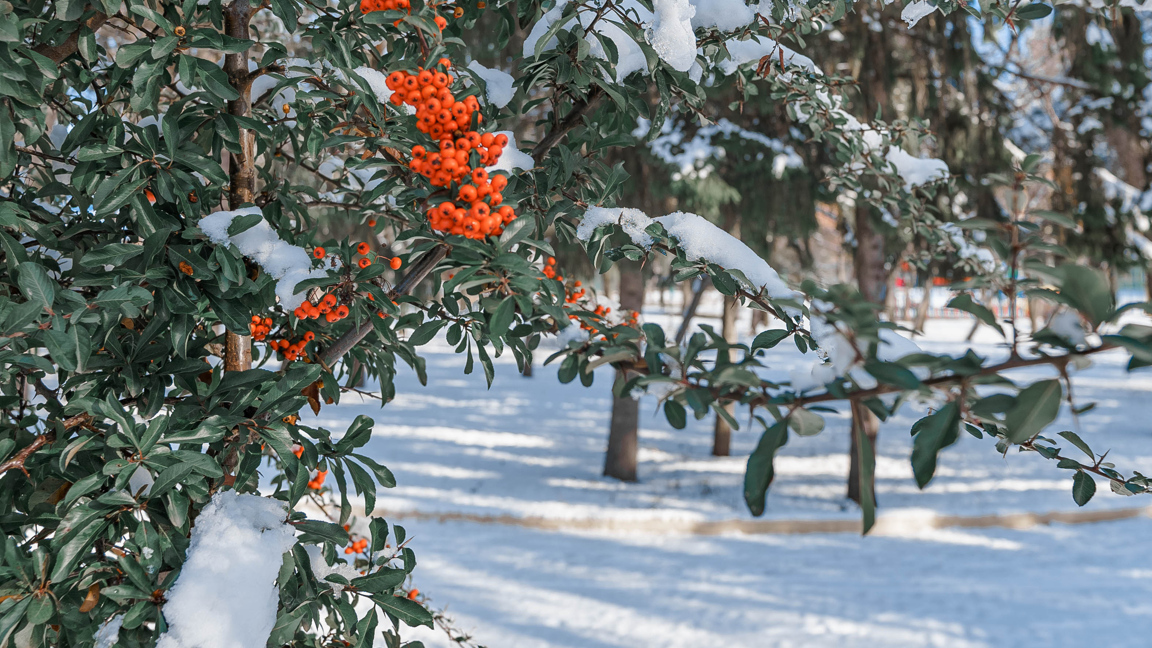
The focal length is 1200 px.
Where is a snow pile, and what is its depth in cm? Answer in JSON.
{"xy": [225, 592], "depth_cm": 60.7}
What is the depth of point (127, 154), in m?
0.649
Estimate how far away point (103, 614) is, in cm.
62.9
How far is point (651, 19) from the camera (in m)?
0.665
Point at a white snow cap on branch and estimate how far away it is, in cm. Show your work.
Pixel: (690, 243)
Edges: (587, 208), (798, 293)
Size in the image = sqrt((798 - 587)^2 + (293 - 208)^2) = 227 px
Actual size ≈ 13.0 cm
Depth = focal length * actual size / size in the image = 1200 * 13.0 / 227 = 68.7 cm
